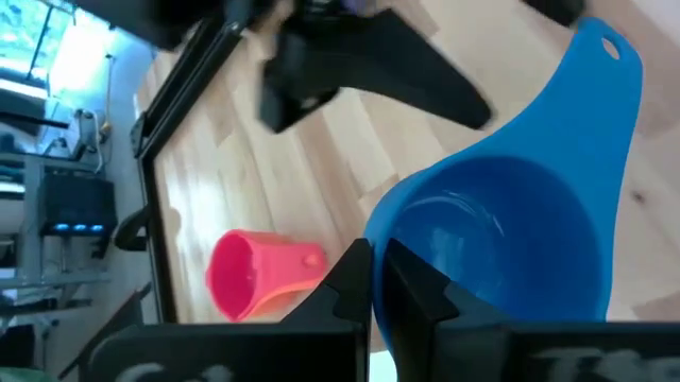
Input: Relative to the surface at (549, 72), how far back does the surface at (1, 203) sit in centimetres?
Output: 237.0 centimeters.
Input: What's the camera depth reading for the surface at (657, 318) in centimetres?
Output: 17.3 centimeters.
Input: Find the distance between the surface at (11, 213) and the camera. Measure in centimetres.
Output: 261.5 centimeters.
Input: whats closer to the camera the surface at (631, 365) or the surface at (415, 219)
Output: The surface at (631, 365).
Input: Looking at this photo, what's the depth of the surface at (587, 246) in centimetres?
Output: 12.5 centimeters.
